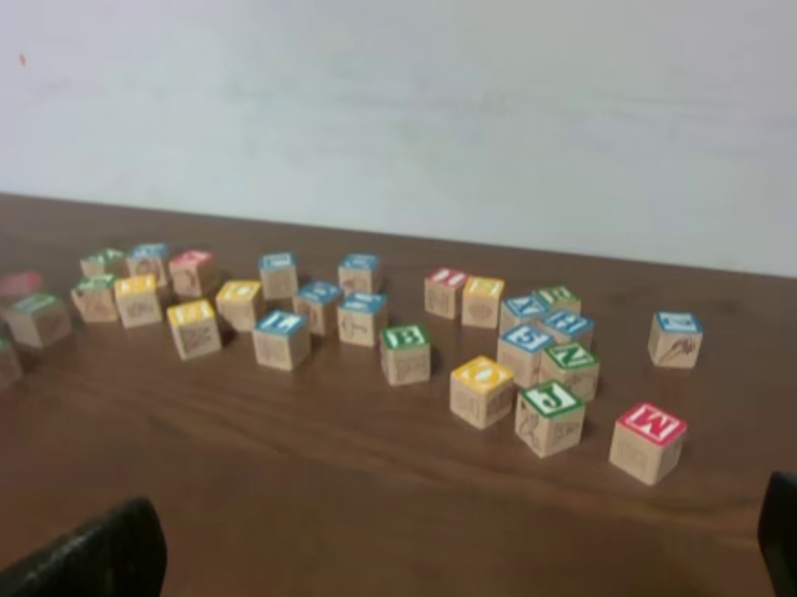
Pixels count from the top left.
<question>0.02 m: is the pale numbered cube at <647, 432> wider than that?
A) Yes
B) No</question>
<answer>A)</answer>
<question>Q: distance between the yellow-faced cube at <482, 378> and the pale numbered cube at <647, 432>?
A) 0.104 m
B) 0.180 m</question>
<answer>A)</answer>
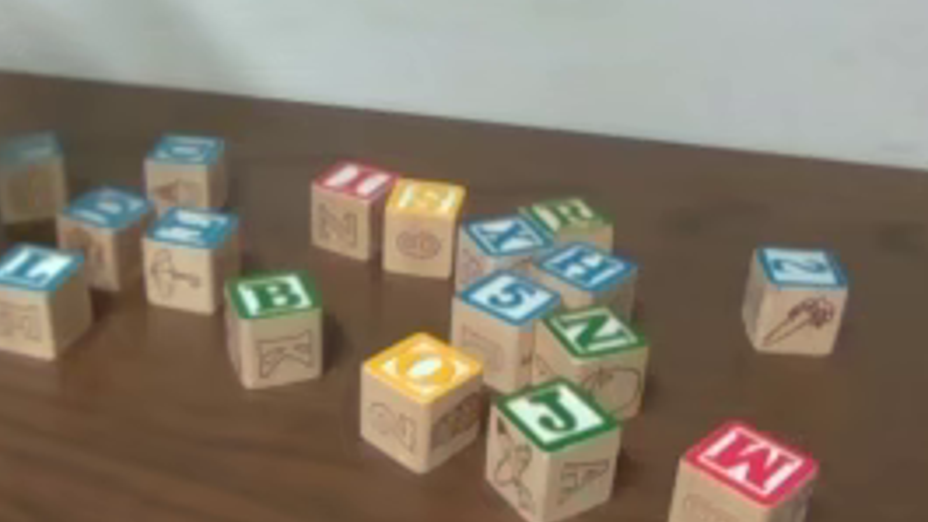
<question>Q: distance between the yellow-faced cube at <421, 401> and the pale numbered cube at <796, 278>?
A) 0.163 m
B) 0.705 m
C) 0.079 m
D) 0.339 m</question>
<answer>A)</answer>
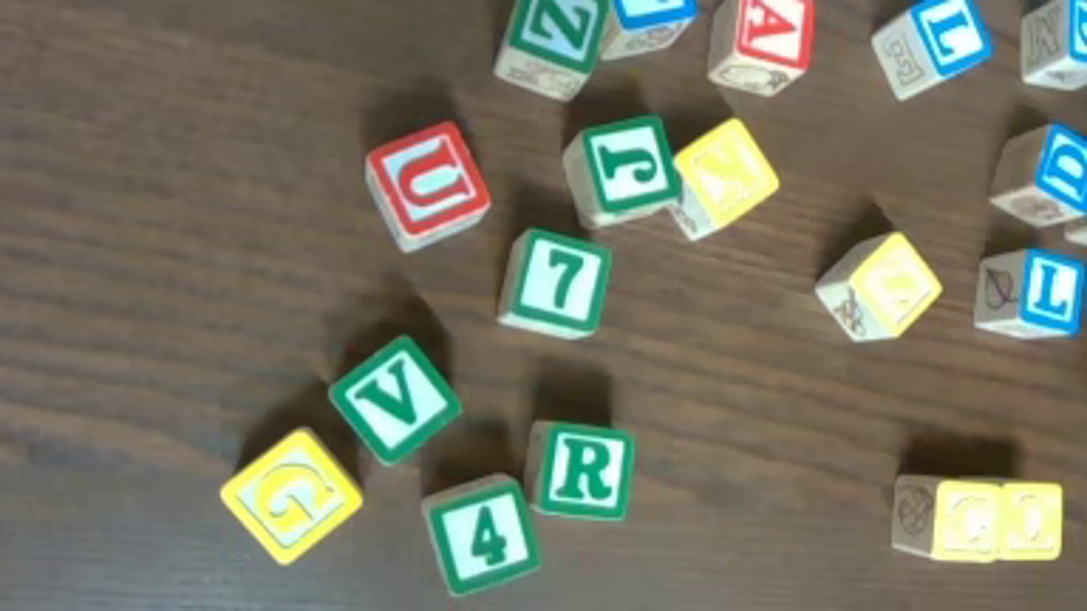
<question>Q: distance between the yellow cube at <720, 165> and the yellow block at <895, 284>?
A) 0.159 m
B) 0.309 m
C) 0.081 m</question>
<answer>C)</answer>
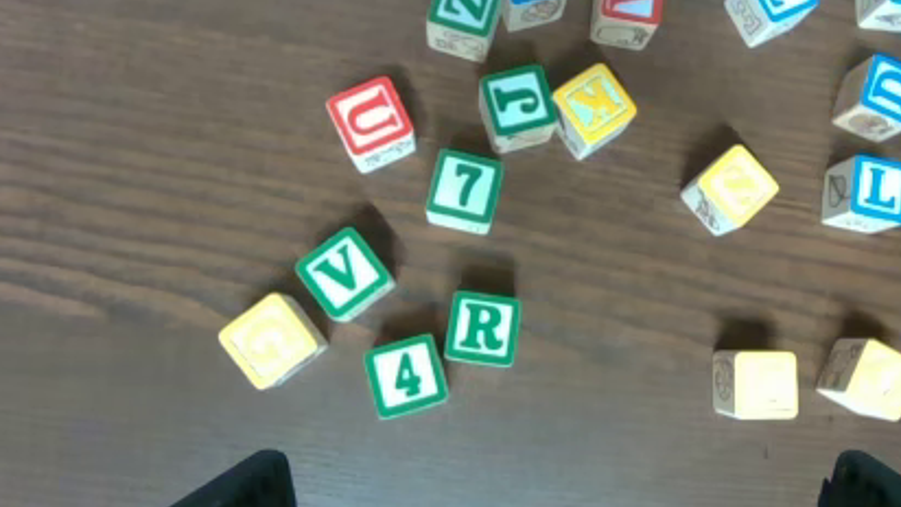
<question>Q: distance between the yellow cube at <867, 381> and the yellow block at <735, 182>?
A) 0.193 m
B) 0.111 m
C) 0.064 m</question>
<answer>B)</answer>
